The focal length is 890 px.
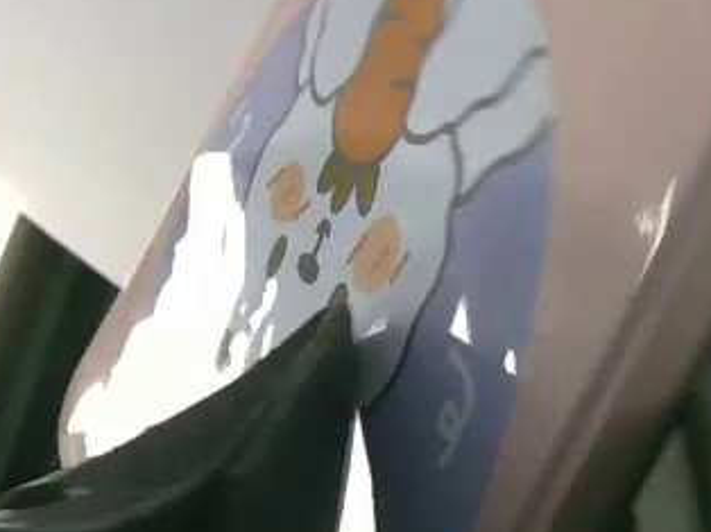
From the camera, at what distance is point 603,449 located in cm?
10.3

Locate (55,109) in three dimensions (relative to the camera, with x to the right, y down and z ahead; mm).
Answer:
(-237, -126, 748)

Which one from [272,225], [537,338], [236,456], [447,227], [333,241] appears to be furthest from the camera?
[272,225]

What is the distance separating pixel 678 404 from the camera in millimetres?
102

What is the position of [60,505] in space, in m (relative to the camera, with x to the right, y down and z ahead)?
(-0.023, 0.019, 0.074)

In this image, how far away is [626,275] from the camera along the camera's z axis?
0.333 ft

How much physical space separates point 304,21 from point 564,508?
0.452 ft

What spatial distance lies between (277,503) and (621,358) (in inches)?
1.62

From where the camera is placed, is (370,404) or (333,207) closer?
(370,404)

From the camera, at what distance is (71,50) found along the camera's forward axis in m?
0.699

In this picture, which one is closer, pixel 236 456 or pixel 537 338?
pixel 236 456

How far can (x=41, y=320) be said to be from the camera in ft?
7.591

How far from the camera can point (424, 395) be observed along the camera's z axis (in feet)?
0.420

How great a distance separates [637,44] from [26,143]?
74.3 centimetres

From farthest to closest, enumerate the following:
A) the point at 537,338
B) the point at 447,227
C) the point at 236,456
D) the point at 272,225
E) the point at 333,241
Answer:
the point at 272,225
the point at 333,241
the point at 447,227
the point at 537,338
the point at 236,456

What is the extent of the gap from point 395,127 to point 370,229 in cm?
1.9

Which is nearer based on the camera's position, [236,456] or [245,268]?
[236,456]

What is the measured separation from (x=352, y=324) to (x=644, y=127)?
0.061 meters

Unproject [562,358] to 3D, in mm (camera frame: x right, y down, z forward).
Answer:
(25, 11, 106)

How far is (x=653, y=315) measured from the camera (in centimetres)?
9.9

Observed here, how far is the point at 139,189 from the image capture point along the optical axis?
0.817 m

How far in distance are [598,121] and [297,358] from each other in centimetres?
5.0

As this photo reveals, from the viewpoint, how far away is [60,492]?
79 millimetres
